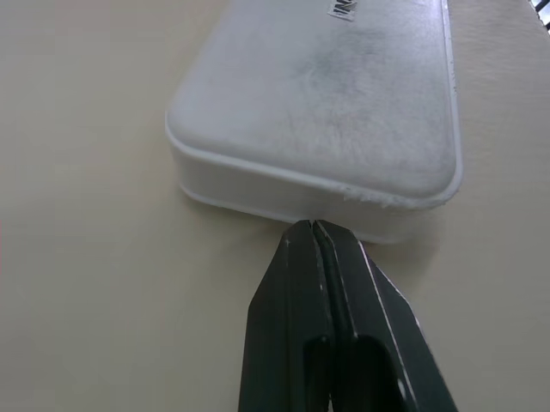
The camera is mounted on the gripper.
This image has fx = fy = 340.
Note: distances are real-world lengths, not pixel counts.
As the crow flies, point 415,199 to point 402,200 is 3 millimetres.
Relative to the camera, point 204,122 sits at a depth of 92 millimetres.
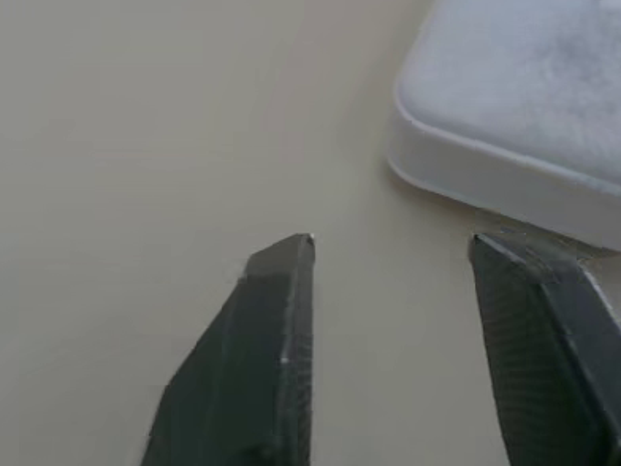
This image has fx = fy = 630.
As the crow flies, point 243,313 to point 604,179 is 116 millimetres.
Relative to the camera, point 604,179 sits at a depth of 153 millimetres.
